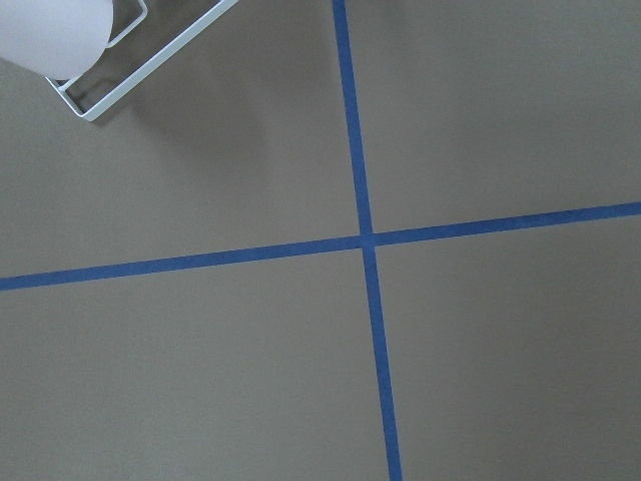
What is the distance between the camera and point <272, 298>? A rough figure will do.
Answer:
37cm.
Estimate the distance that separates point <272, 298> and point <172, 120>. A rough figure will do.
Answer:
16cm.
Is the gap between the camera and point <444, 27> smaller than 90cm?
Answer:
Yes.
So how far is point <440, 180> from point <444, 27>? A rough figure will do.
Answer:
12cm.
